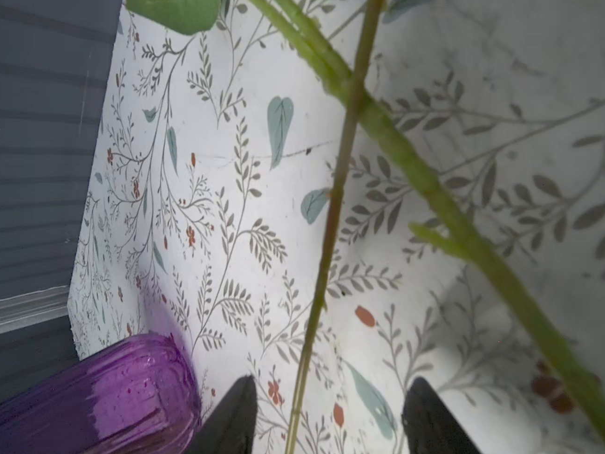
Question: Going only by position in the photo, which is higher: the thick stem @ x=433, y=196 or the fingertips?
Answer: The thick stem @ x=433, y=196.

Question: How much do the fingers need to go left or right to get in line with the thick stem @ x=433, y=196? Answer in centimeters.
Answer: Right 3.4 cm.

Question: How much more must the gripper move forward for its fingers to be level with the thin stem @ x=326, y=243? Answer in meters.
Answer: Around 0.054 m.

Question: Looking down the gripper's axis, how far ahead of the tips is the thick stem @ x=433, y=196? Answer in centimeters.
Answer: Around 3.0 cm.

